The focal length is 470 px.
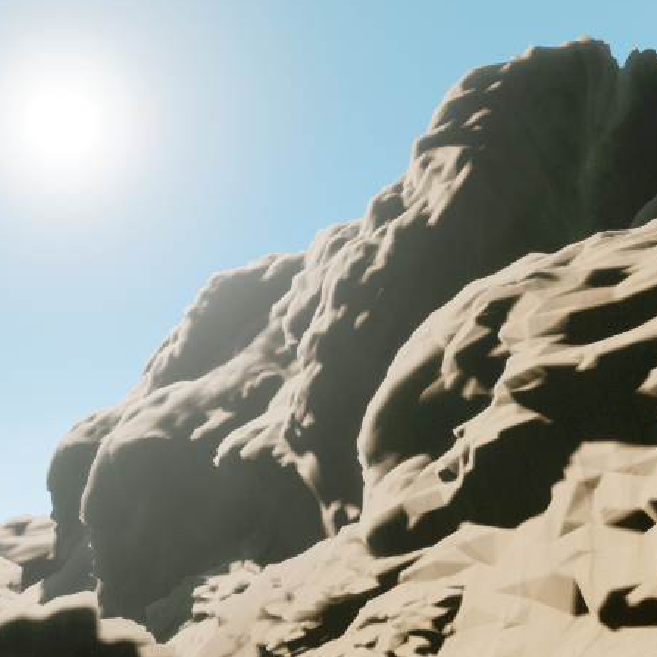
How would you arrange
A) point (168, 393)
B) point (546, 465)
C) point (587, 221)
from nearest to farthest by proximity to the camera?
point (546, 465)
point (587, 221)
point (168, 393)

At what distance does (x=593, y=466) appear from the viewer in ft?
43.0

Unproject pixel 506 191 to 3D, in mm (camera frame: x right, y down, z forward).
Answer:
(13674, -10403, 37609)

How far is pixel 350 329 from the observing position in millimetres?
43663

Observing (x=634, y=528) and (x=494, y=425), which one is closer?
(x=634, y=528)

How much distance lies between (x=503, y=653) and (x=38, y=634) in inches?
807

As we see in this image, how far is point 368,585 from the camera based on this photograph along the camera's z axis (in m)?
19.6

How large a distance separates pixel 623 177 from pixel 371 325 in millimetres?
28017

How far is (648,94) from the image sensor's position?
47085 millimetres

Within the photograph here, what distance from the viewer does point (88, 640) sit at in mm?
20765

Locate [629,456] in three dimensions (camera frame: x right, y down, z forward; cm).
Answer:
(782, 337, 1229)

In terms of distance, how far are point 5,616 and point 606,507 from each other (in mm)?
24866

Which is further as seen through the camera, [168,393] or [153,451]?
[168,393]

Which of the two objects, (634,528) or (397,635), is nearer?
(634,528)

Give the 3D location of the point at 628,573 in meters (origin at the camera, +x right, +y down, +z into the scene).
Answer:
(6.77, 5.59, 10.50)

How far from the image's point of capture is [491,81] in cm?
4549

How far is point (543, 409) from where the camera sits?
15.1 meters

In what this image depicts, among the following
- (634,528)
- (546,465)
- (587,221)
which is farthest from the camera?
(587,221)

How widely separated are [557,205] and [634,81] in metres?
20.6

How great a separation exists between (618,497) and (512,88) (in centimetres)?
4152

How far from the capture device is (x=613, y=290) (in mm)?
15677

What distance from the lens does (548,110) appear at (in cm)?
4210

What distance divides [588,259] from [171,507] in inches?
2209
